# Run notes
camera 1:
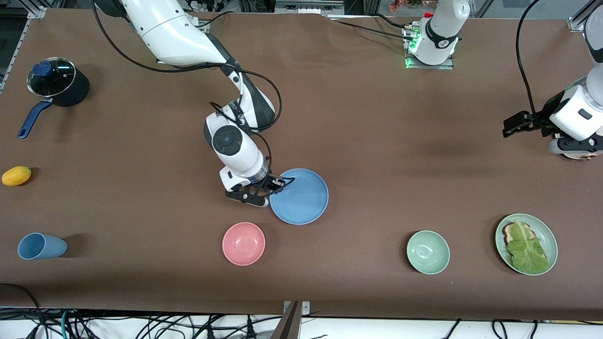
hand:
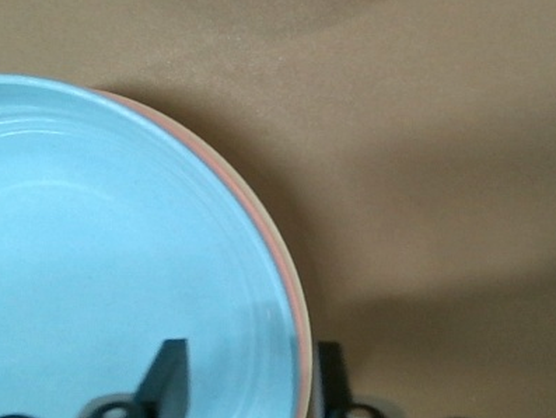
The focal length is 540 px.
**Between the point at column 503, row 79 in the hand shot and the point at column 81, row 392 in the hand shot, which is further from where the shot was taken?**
The point at column 81, row 392 in the hand shot sits farther back.

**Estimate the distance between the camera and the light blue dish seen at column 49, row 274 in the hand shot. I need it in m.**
About 0.229 metres.

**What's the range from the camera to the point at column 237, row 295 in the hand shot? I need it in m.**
The camera is 0.208 metres from the point at column 237, row 295 in the hand shot.

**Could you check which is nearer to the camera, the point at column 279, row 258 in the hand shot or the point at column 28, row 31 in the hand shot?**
The point at column 279, row 258 in the hand shot is nearer.

